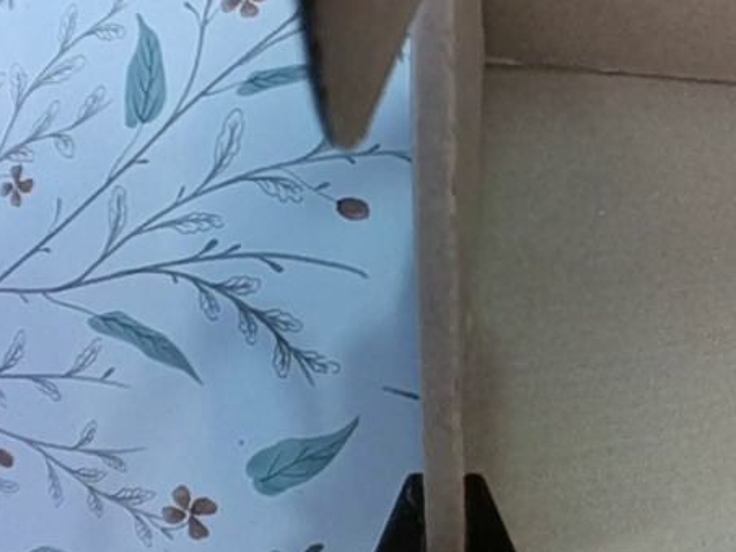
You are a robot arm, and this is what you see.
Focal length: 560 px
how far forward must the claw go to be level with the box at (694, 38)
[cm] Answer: roughly 6.9cm
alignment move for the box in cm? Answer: right: 6.2cm, then up: 7.4cm
